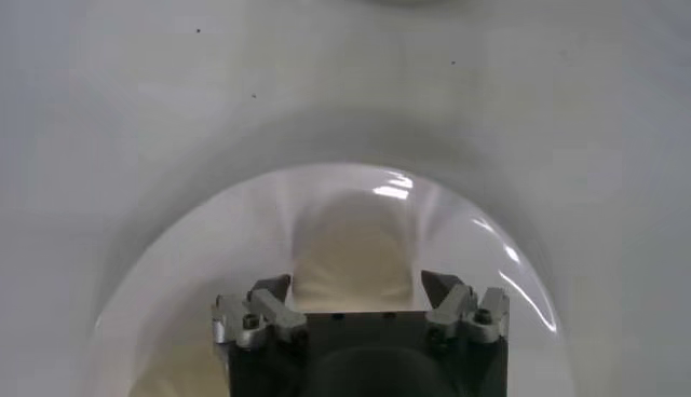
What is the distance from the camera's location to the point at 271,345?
14.8cm

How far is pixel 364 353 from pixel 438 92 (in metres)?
0.209

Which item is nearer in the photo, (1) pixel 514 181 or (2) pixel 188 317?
(2) pixel 188 317

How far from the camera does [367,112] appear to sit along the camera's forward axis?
10.51 inches

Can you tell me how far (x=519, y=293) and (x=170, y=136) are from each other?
0.271 metres

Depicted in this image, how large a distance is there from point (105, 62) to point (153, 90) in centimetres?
3.7

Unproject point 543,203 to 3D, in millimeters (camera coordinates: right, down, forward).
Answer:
(156, -1, 282)

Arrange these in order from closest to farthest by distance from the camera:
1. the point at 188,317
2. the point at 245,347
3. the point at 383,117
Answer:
the point at 245,347 → the point at 188,317 → the point at 383,117

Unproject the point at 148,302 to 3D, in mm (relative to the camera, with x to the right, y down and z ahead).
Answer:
(-124, 61, 220)

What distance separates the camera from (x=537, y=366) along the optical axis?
0.254 metres

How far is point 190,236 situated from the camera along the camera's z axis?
0.739ft

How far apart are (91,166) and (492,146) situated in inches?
11.45

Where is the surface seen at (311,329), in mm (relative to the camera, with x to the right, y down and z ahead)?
(-16, 56, 159)

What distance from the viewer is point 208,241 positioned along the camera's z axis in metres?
0.229

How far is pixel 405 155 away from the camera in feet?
0.882

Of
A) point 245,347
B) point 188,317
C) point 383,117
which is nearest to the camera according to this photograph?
point 245,347

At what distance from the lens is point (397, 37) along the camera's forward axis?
27.4cm

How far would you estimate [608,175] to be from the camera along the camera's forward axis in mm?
291

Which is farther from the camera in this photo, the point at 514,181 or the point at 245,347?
the point at 514,181

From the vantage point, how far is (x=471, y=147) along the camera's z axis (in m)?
0.277

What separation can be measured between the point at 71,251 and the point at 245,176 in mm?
123

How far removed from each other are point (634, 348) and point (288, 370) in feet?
0.983

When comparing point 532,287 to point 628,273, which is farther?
point 628,273
